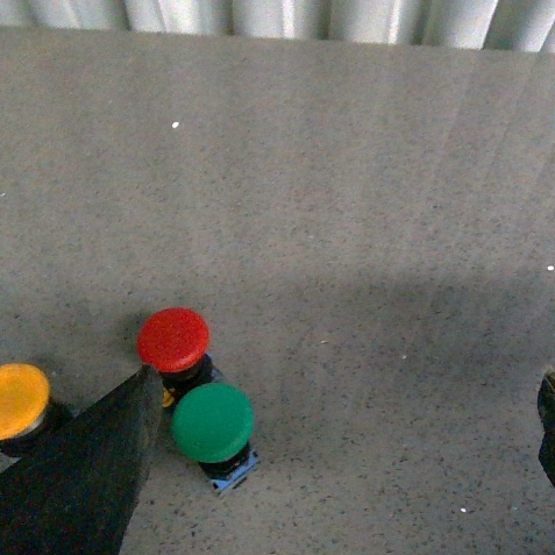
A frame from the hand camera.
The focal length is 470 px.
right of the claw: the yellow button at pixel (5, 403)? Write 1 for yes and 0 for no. 0
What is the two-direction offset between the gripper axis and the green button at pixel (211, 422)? 5.1 centimeters to the left, 9.1 centimeters down.
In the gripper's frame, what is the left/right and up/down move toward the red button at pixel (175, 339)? 7.6 centimeters to the left, 7.5 centimeters down.
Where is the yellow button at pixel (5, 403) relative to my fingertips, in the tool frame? 14.5 centimeters to the left, 8.2 centimeters down, 7.8 centimeters forward.
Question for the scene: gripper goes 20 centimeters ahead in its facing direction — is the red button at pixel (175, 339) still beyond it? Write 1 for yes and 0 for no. 0
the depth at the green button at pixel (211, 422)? About 21.2 centimeters.
